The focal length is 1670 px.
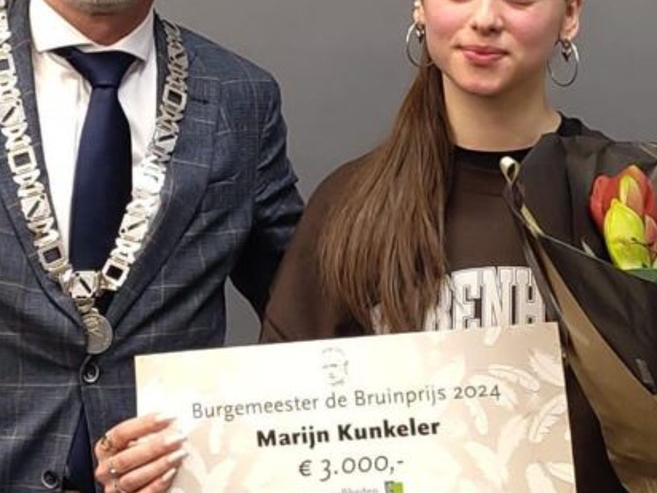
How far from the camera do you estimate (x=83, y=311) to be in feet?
5.05

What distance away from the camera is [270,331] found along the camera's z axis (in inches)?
62.5

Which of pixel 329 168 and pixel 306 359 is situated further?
pixel 329 168

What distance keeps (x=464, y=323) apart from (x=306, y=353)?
6.0 inches

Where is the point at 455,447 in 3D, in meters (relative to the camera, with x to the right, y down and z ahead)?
(0.11, 0.18, 1.46)

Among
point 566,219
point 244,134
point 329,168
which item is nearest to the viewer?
point 566,219

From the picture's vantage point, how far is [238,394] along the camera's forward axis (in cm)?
148

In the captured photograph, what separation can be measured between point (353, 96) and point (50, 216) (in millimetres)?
652

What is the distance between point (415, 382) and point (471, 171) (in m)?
0.21

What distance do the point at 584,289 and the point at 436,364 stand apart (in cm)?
22

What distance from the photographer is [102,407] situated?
155 centimetres

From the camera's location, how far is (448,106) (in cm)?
156

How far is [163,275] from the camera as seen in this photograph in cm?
158

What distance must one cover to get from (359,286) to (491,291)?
0.39 ft

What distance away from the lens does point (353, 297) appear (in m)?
1.53

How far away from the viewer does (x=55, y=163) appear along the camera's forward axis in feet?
5.14

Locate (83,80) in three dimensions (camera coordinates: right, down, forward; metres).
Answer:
(-0.23, -0.16, 1.59)

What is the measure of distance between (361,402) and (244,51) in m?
0.78

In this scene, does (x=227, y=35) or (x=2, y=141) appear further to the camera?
(x=227, y=35)

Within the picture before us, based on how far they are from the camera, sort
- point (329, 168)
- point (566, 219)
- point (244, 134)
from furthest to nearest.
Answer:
point (329, 168), point (244, 134), point (566, 219)

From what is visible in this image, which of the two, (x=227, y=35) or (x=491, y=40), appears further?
(x=227, y=35)

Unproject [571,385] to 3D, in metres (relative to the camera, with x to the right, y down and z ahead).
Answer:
(0.22, 0.12, 1.50)

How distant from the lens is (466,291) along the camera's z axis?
151 centimetres
